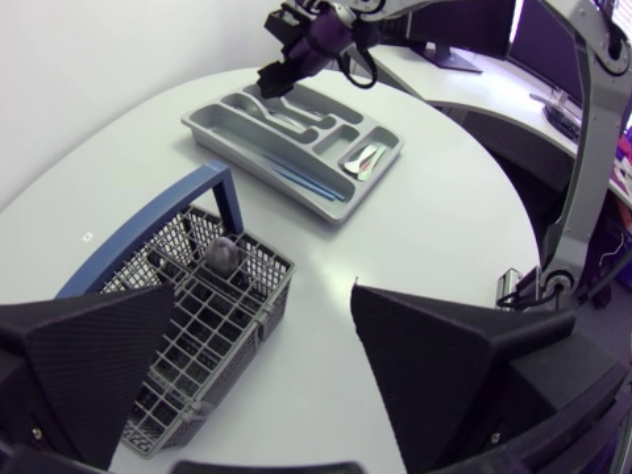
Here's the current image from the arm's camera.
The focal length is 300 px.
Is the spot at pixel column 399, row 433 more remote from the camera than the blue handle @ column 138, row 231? no
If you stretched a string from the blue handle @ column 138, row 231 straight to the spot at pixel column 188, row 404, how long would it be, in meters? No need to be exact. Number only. 0.13
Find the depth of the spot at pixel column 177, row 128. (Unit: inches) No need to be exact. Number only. 22
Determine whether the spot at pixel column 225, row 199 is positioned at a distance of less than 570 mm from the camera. yes
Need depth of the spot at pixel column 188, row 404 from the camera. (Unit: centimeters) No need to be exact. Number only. 18
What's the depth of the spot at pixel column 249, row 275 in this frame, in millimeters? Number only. 273
